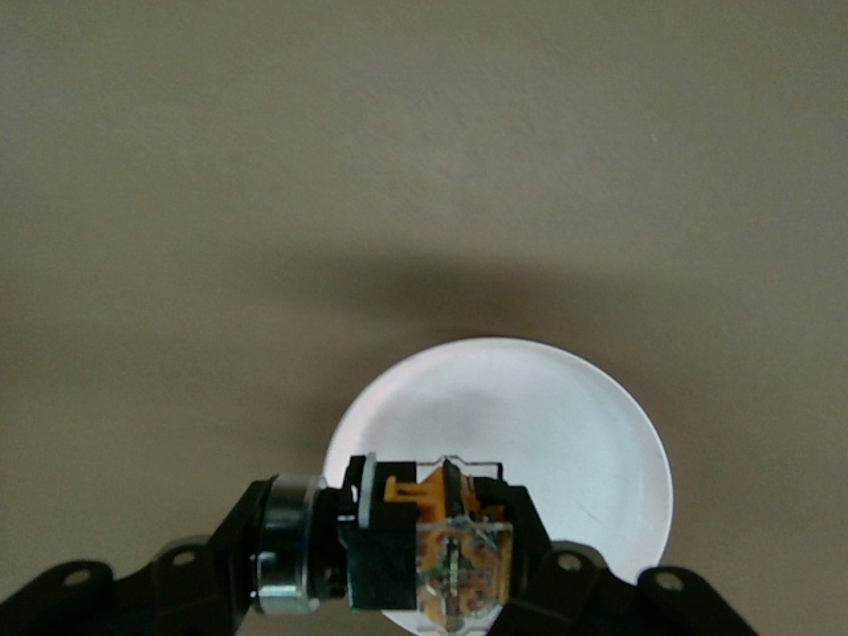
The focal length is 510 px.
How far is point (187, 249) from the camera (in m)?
0.28
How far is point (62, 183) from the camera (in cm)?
27.5
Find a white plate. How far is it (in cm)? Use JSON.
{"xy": [525, 404], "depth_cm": 27.4}
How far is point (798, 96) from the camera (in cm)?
23.5
